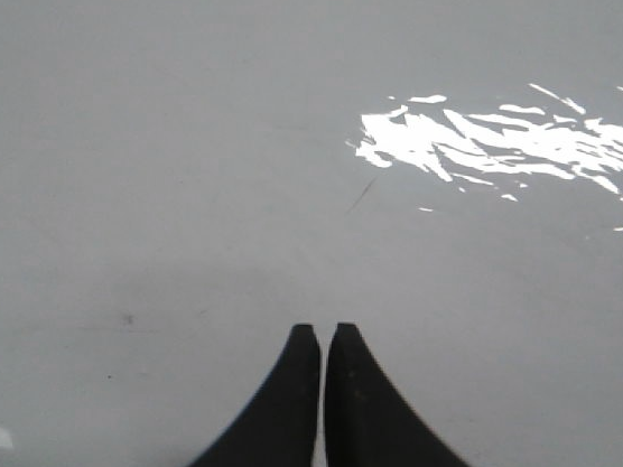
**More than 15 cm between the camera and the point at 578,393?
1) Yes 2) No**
1

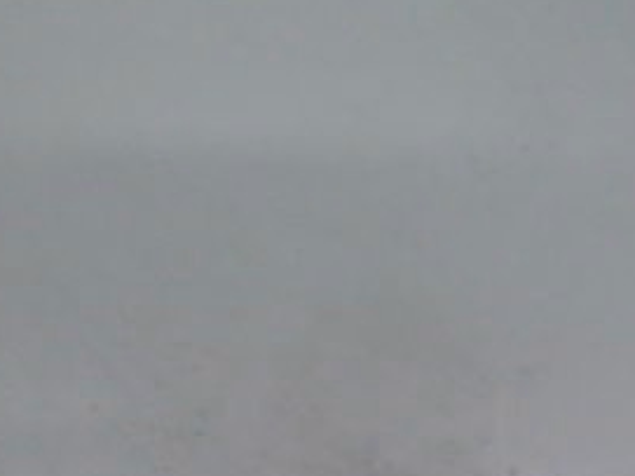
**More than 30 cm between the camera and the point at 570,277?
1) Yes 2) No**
2

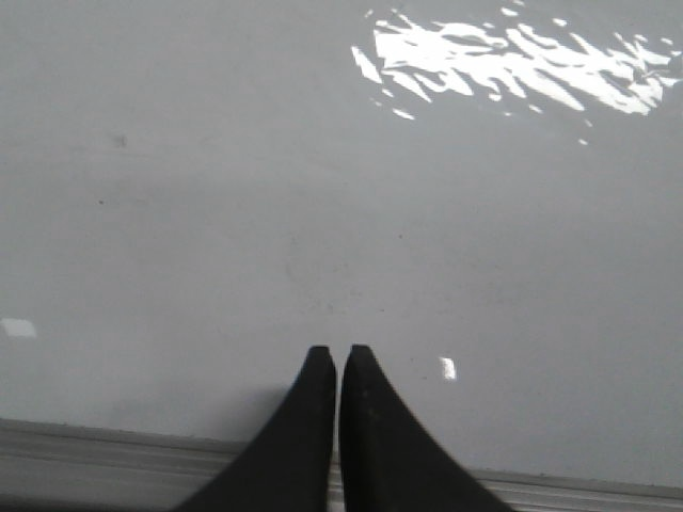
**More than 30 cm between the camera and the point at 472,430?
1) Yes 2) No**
2

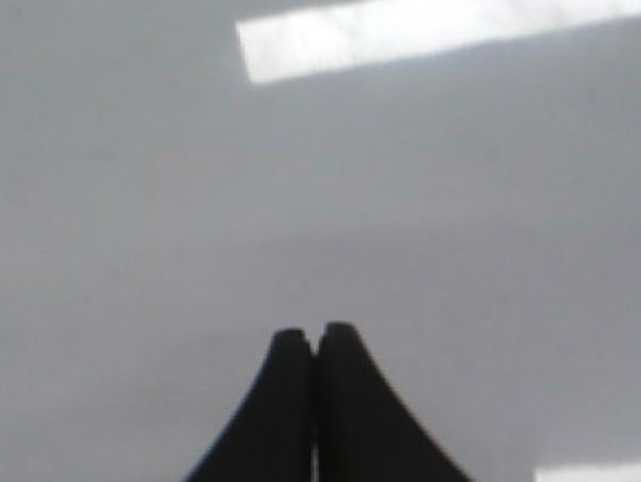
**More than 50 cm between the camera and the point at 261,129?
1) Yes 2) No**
2

